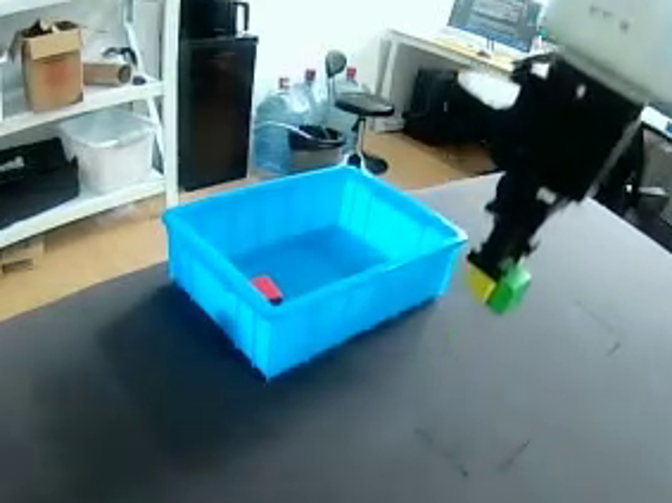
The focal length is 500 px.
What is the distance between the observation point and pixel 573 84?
246mm

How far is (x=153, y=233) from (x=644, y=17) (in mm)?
1840

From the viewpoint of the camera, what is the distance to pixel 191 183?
2.140 metres

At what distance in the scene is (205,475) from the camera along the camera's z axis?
11.30 inches

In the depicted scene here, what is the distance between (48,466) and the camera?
0.271 metres

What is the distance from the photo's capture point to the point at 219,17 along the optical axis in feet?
6.387

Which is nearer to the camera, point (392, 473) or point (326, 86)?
point (392, 473)

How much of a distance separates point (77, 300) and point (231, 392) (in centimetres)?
18.5

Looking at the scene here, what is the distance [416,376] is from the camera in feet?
1.286

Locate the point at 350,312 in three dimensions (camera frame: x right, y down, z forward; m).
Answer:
(0.011, 0.048, 0.393)

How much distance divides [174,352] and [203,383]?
0.136 feet

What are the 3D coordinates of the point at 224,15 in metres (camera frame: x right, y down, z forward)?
(-0.453, -1.043, 1.952)

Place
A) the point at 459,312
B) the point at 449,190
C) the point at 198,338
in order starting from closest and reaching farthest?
the point at 198,338 < the point at 459,312 < the point at 449,190

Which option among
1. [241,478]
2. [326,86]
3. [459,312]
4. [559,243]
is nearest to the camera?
[241,478]

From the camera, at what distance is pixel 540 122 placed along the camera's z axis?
265mm

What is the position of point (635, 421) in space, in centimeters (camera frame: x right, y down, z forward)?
(28.2, 14.0, 38.6)

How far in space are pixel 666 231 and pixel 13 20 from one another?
2.416 m

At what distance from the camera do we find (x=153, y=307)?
420 mm

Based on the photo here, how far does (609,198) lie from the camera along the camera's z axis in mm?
1758

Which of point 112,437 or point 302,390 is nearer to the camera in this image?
point 112,437

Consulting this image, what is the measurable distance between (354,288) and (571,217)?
537 millimetres

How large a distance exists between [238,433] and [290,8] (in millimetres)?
2421

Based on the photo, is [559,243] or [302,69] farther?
[302,69]
